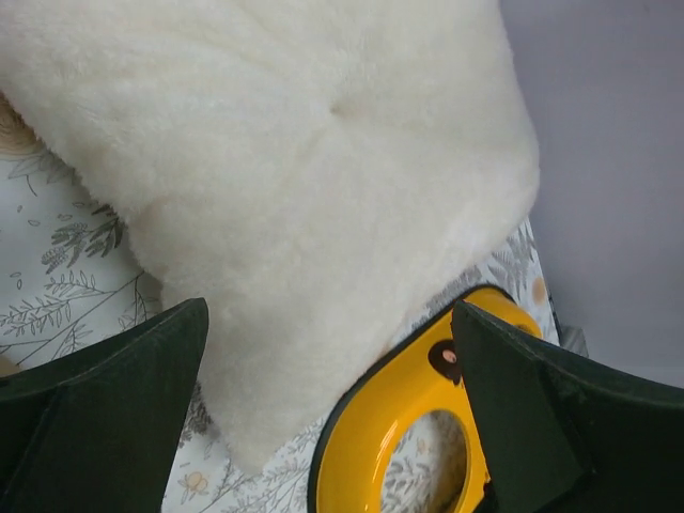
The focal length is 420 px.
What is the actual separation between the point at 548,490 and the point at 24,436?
0.10m

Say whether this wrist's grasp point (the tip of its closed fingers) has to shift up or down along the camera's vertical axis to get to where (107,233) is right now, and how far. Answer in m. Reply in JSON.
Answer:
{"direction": "up", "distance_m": 0.034}

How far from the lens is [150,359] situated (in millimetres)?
104

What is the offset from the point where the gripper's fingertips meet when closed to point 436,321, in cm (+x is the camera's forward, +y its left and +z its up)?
(30.5, -11.3, -4.8)

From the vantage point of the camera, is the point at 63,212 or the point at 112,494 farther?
the point at 63,212

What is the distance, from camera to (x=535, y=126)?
1.861ft

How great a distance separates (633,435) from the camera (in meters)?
0.06

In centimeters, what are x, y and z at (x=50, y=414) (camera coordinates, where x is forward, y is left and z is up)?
(6.8, 4.6, -2.5)

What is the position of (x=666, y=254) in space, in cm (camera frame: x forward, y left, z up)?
(54.6, -43.9, 0.7)

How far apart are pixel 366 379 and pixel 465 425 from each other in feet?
0.40

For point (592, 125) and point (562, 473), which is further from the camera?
point (592, 125)

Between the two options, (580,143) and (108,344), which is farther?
(580,143)

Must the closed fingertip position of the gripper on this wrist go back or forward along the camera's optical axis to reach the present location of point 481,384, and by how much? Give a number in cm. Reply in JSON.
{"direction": "back", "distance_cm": 2.7}

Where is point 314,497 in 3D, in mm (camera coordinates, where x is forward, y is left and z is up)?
(356, 16, -203)

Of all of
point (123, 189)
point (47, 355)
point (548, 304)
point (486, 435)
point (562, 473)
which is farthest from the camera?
point (548, 304)

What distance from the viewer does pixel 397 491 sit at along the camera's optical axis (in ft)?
1.38

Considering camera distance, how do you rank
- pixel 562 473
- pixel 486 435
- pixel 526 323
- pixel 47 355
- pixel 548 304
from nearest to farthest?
1. pixel 562 473
2. pixel 486 435
3. pixel 47 355
4. pixel 526 323
5. pixel 548 304

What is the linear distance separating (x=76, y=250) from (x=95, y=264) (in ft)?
0.04

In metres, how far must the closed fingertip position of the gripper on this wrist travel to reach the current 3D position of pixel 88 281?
0.17

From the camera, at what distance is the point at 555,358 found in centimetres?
9.3

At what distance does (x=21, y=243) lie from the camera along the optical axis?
22.7 centimetres

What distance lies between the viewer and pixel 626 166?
1.717 ft

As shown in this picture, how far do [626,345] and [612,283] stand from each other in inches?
4.65

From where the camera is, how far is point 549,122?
0.56 meters

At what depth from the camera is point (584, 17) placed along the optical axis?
1.570 ft

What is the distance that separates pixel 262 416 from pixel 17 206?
0.589 feet

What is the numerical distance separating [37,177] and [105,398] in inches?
8.00
